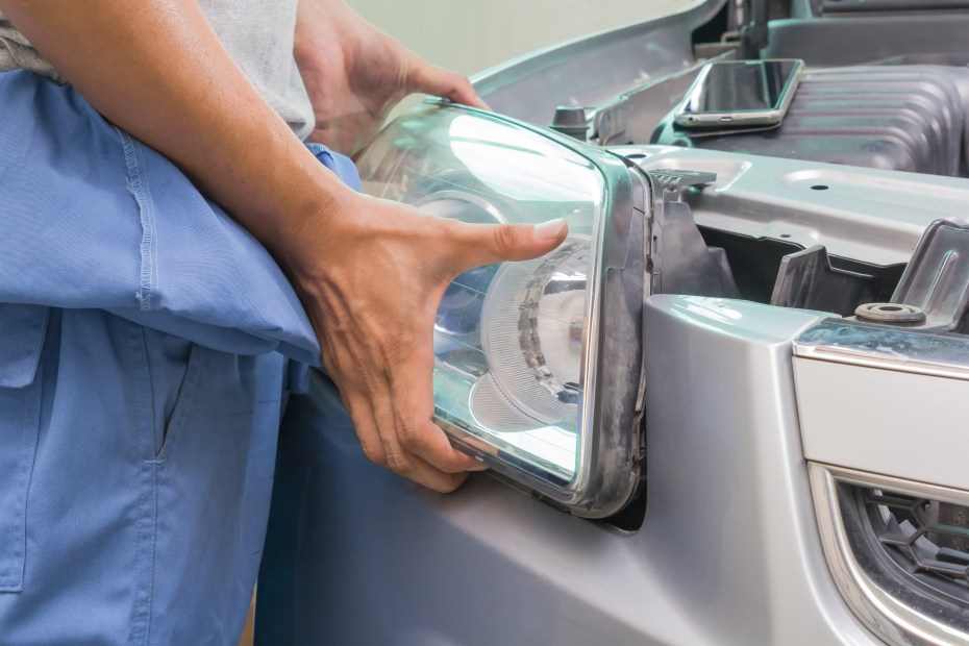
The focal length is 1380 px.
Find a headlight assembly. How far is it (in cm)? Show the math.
Location: (533, 312)
Opposite edges: (477, 112), (596, 515)
Span in pixels = sqrt((596 - 477)**2 + (515 - 112)**2) = 420 px
Physical span ~ 30.0 cm
Distance from the camera = focal length * physical span / span in pixels = 1380 * 30.0 / 420 = 98.6 cm
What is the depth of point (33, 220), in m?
0.907
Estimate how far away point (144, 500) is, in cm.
99.2
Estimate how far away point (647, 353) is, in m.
0.926
